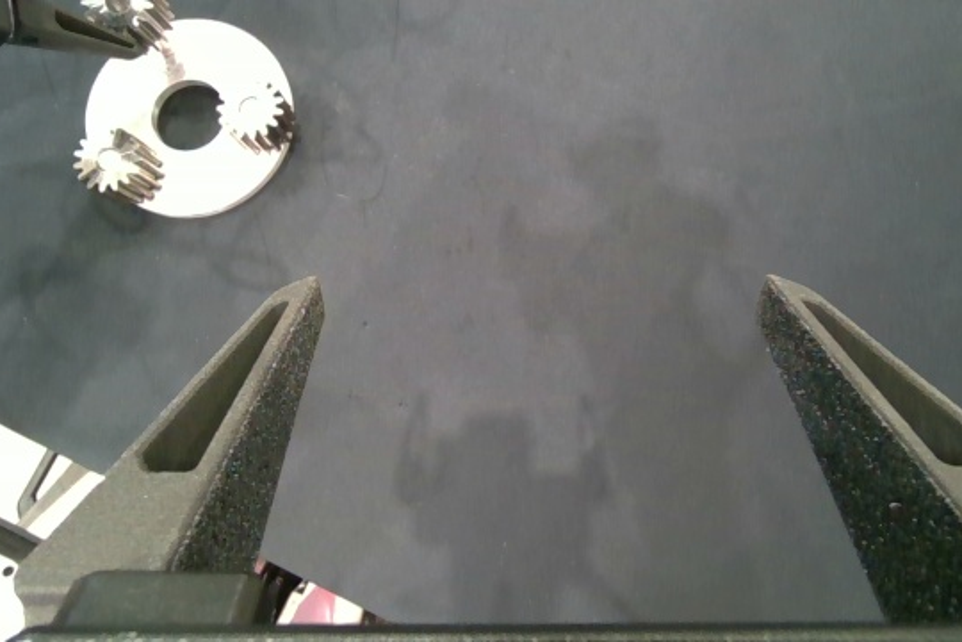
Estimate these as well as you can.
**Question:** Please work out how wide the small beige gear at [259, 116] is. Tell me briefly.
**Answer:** My estimate is 4.5 cm.

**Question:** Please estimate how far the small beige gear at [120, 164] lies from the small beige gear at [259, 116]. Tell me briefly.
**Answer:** About 8.8 cm.

